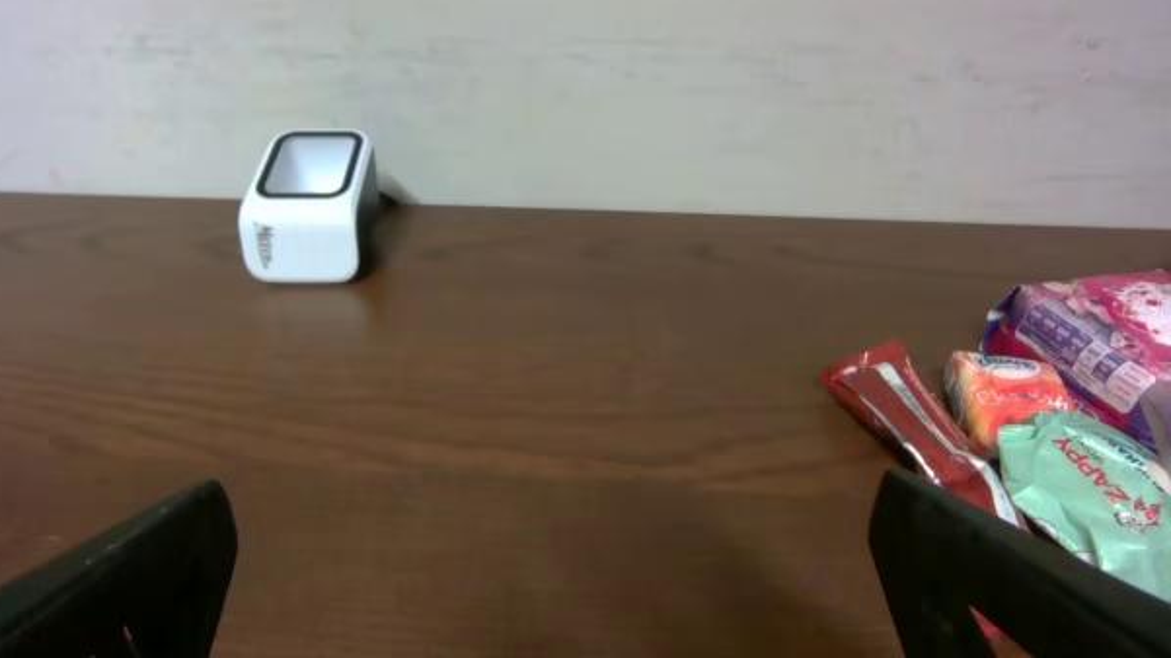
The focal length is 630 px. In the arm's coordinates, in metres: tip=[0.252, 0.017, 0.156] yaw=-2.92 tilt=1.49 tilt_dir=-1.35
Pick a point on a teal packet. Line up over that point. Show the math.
Teal packet: pixel (1086, 481)
Spot straight below the gripper: below the picture
Error right in the picture ≈ 0.227 m
Error up in the picture ≈ 0.130 m
Picture right, in the arm's axes = (cos(yaw), sin(yaw)) = (cos(-2.92), sin(-2.92)) = (-0.976, -0.220)
Picture up, in the arm's axes = (-sin(yaw), cos(yaw)) = (0.220, -0.976)
Move = error right × picture right + error up × picture up = 0.227 × (-0.976, -0.220) + 0.130 × (0.220, -0.976) = (-0.193, -0.177) m
New position = tip + move = (0.252, 0.017) + (-0.193, -0.177) = (0.059, -0.160) m
Distance to move = √((-0.193)² + (-0.177)²) = 0.262 m
Lined up to begin with (within 0.02 m)? 0.262 ≥ 0.02, so no
